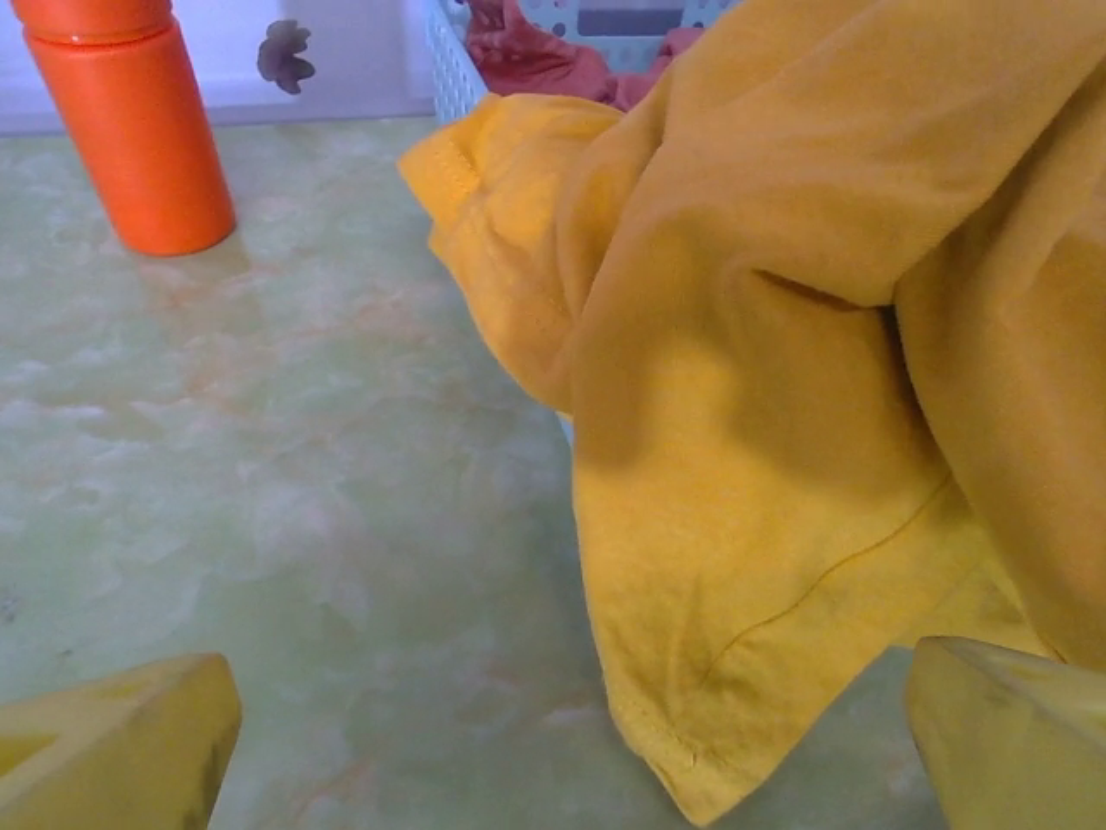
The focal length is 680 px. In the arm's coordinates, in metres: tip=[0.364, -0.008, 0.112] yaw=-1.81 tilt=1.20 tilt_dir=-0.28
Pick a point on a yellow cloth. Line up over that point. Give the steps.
Yellow cloth: pixel (811, 346)
Going straight down, the gripper lands: below the image
Gap right in the image ≈ 0.041 m
Gap up in the image ≈ 0.051 m
Image right, in the arm's axes = (cos(yaw), sin(yaw)) = (cos(-1.81), sin(-1.81)) = (-0.237, -0.972)
Image up, in the arm's axes = (-sin(yaw), cos(yaw)) = (0.972, -0.237)
Move = gap right × image right + gap up × image up = 0.041 × (-0.237, -0.972) + 0.051 × (0.972, -0.237) = (0.040, -0.052) m
New position = tip + move = (0.364, -0.008) + (0.040, -0.052) = (0.404, -0.060) m
Length of the move = √(0.040² + (-0.052)²) = 0.066 m
Lined up to begin with (within 0.02 m)? 0.066 ≥ 0.02, so no
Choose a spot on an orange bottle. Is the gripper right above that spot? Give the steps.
Orange bottle: pixel (128, 130)
Going straight down, the gripper lands: below the image
Gap right in the image ≈ -0.165 m
Gap up in the image ≈ 0.223 m
Image right, in the arm's axes = (cos(yaw), sin(yaw)) = (cos(-1.81), sin(-1.81)) = (-0.237, -0.972)
Image up, in the arm's axes = (-sin(yaw), cos(yaw)) = (0.972, -0.237)
Move = gap right × image right + gap up × image up = -0.165 × (-0.237, -0.972) + 0.223 × (0.972, -0.237) = (0.256, 0.108) m
New position = tip + move = (0.364, -0.008) + (0.256, 0.108) = (0.620, 0.100) m
Length of the move = √(0.256² + 0.108²) = 0.278 m
Lined up (within 0.02 m)? 0.278 ≥ 0.02, so no
